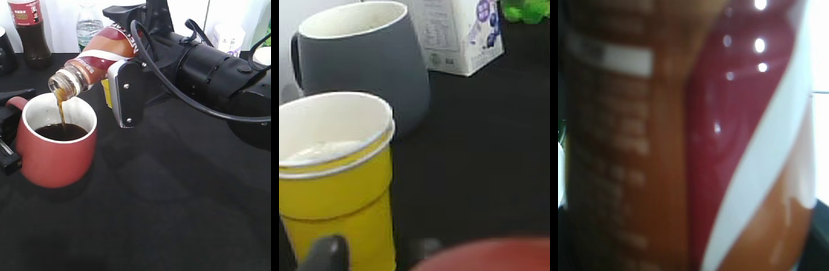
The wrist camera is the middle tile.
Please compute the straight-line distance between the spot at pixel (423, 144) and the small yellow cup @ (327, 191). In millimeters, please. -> I get 171 mm.
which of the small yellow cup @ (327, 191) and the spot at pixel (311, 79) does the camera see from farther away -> Probably the spot at pixel (311, 79).
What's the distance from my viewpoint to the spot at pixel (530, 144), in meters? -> The spot at pixel (530, 144) sits about 0.428 m away.
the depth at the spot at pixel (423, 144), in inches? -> It's 17.7 in away.
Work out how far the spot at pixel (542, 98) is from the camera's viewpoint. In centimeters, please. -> I'd estimate 48.8 cm.
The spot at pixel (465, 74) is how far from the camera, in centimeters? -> Somewhere near 55.0 cm.
